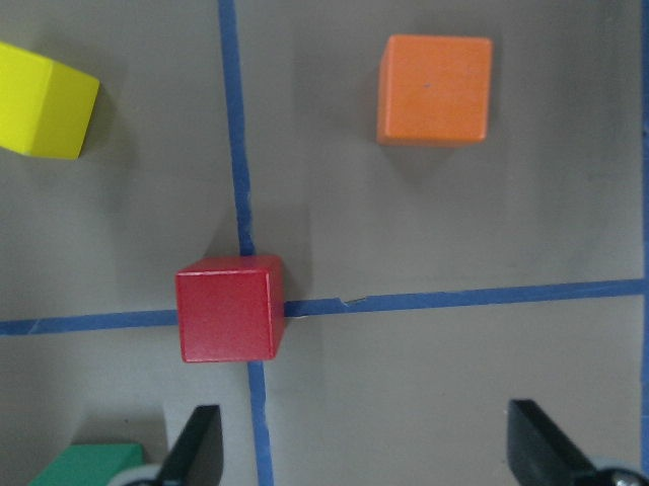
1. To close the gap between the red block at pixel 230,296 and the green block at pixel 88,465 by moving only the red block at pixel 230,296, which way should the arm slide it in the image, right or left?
left
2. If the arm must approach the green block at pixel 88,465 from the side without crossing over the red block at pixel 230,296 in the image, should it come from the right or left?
left
